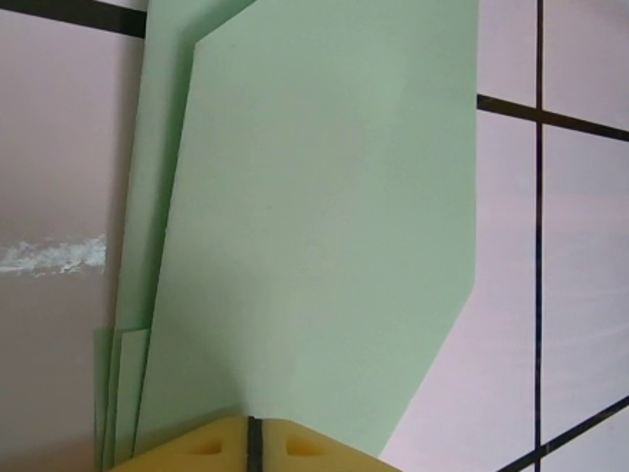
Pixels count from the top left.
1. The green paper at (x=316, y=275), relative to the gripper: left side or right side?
Right
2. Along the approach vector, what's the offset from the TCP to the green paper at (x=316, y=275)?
Roughly 0.026 metres
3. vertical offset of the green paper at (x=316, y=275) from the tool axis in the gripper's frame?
Up 0.018 metres
